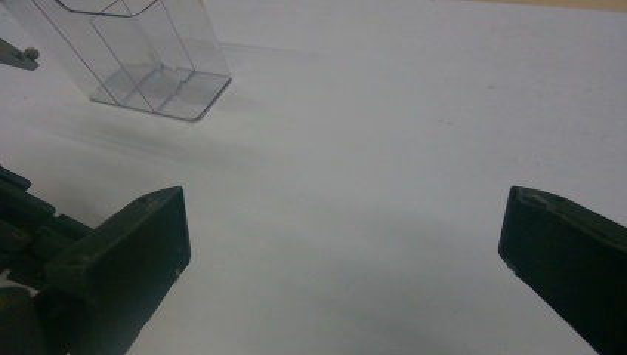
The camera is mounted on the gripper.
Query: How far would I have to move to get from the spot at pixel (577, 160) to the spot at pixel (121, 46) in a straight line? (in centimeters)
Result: 29.1
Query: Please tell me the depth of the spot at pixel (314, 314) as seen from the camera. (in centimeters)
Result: 15.8
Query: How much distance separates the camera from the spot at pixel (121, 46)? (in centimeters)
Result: 20.7
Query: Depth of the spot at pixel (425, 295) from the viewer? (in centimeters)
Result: 15.6
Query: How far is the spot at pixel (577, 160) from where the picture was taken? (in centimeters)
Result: 18.8
